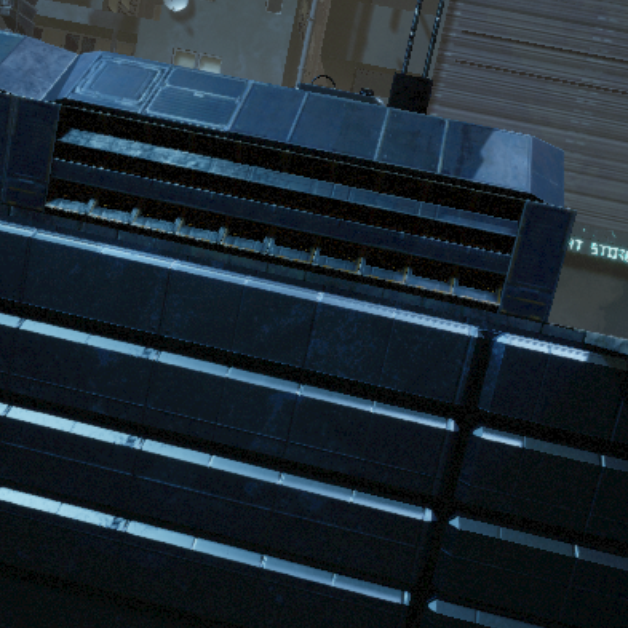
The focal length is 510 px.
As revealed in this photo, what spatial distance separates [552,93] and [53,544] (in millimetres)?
16317

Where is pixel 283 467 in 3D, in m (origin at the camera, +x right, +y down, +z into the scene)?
(-0.31, 1.63, 5.35)

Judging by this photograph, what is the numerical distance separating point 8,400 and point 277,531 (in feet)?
10.7

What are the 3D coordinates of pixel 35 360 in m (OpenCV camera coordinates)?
(-2.87, 0.49, 5.38)

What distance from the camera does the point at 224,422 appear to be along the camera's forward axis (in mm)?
5180

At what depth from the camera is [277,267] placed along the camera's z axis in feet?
17.9

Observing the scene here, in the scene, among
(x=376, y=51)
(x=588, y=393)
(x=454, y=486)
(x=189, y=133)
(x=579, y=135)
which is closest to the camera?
(x=588, y=393)

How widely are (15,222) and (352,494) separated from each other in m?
4.68

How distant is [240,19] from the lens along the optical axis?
17.5 meters

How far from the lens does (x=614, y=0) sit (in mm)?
14684

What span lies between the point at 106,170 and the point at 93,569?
428cm

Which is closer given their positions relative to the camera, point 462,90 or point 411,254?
point 411,254

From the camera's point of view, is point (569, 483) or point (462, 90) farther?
point (462, 90)

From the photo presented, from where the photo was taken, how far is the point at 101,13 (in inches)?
709

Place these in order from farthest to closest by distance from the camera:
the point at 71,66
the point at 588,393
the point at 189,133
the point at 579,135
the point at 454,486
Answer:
the point at 579,135 → the point at 71,66 → the point at 189,133 → the point at 454,486 → the point at 588,393

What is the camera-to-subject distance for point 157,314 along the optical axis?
205 inches

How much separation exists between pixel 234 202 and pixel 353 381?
89.4 inches

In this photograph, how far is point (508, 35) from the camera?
15.1 meters

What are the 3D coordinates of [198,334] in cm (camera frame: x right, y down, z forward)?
(-114, 22, 516)

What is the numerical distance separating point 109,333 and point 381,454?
10.2 ft

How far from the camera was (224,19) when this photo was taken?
690 inches

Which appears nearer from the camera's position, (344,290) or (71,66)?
(344,290)

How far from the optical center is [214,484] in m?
5.23
